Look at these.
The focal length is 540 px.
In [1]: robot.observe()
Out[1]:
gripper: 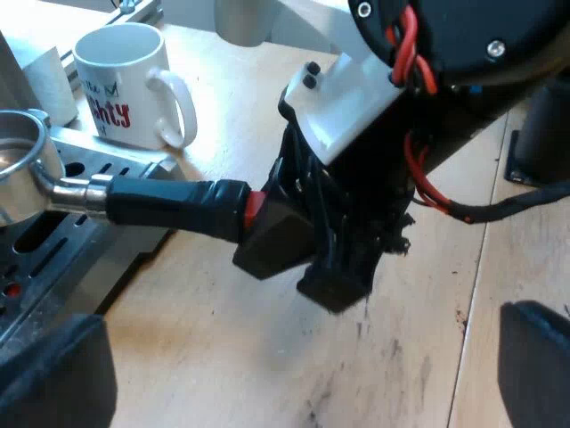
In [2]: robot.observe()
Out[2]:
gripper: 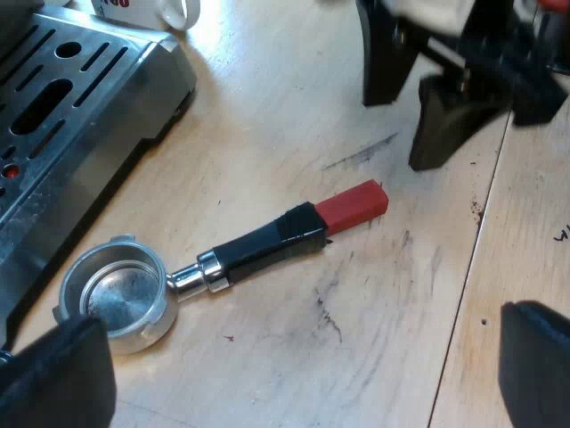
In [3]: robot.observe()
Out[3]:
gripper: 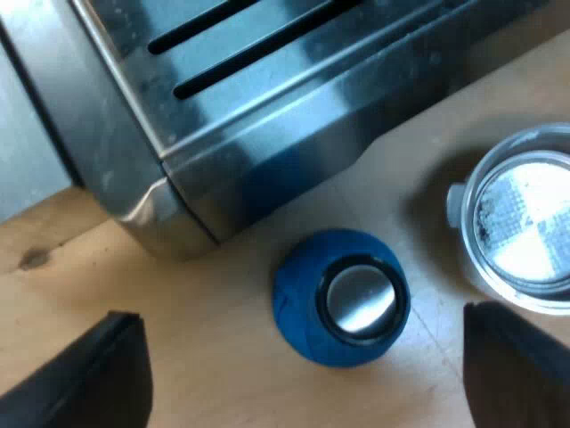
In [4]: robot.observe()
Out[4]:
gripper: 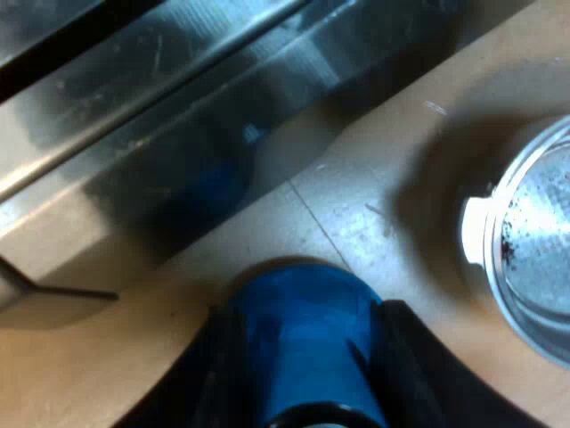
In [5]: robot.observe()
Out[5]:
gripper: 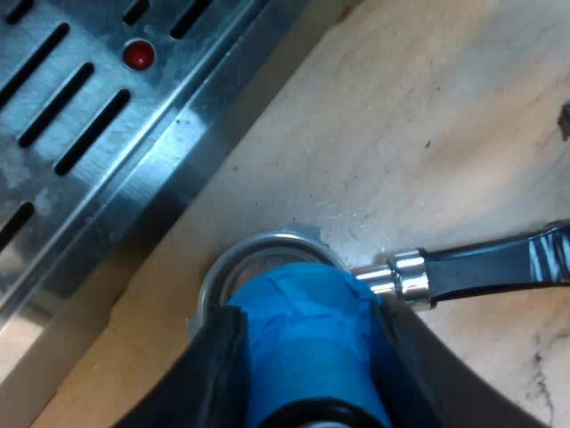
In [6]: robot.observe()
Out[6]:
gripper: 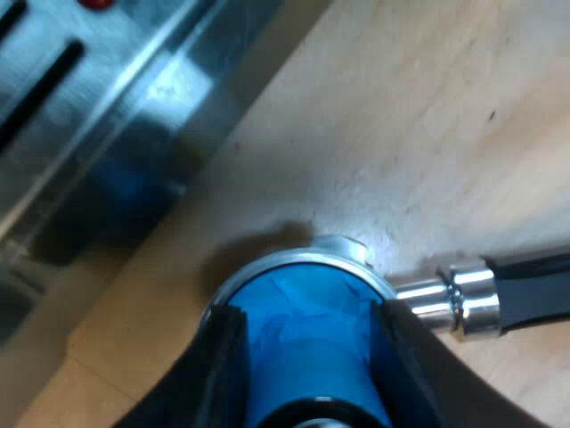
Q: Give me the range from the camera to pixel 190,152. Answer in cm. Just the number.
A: 14.1
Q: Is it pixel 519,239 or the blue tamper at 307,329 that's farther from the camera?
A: pixel 519,239
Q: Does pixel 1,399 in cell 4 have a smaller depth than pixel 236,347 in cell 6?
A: no
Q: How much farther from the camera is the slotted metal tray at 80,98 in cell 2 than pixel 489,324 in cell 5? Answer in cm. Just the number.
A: 12.8
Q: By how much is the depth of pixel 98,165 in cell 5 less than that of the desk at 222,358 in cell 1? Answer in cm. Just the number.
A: 19.1
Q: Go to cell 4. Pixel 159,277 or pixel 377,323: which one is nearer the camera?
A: pixel 377,323
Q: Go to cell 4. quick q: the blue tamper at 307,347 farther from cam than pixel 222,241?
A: no
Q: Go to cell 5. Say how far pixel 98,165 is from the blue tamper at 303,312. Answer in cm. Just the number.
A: 9.8
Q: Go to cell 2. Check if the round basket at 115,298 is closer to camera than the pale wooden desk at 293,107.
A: yes
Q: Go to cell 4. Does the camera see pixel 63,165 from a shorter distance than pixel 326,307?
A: yes
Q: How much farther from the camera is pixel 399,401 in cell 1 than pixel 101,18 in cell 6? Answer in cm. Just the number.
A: 22.7
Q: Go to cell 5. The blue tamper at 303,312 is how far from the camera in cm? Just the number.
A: 12.4
